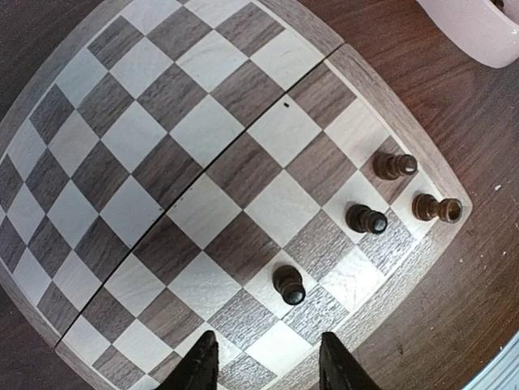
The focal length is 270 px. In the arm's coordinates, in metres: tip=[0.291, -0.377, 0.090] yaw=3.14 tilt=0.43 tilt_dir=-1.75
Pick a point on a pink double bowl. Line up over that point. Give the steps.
Pink double bowl: pixel (471, 34)
Going straight down, the gripper lands at: (261, 298)
Gap right in the picture ≈ 0.177 m
Gap up in the picture ≈ 0.197 m
Picture right, in the arm's axes = (cos(yaw), sin(yaw)) = (cos(3.14), sin(3.14)) = (-1.000, 0.002)
Picture up, in the arm's axes = (-sin(yaw), cos(yaw)) = (-0.002, -1.000)
Move = gap right * picture right + gap up * picture up = 0.177 * (-1.000, 0.002) + 0.197 * (-0.002, -1.000) = (-0.177, -0.197) m
New position = tip + move = (0.291, -0.377) + (-0.177, -0.197) = (0.114, -0.574) m
Length of the move = sqrt((-0.177)^2 + (-0.197)^2) = 0.265 m
Lined up already (within 0.02 m)? 0.265 >= 0.02, so no
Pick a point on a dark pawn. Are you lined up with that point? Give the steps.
Dark pawn: pixel (362, 219)
Going straight down, the gripper lands at: (261, 298)
Gap right in the picture ≈ 0.049 m
Gap up in the picture ≈ 0.045 m
Picture right, in the arm's axes = (cos(yaw), sin(yaw)) = (cos(3.14), sin(3.14)) = (-1.000, 0.002)
Picture up, in the arm's axes = (-sin(yaw), cos(yaw)) = (-0.002, -1.000)
Move = gap right * picture right + gap up * picture up = 0.049 * (-1.000, 0.002) + 0.045 * (-0.002, -1.000) = (-0.049, -0.045) m
New position = tip + move = (0.291, -0.377) + (-0.049, -0.045) = (0.242, -0.422) m
Length of the move = sqrt((-0.049)^2 + (-0.045)^2) = 0.067 m
Lined up (within 0.02 m)? 0.067 >= 0.02, so no
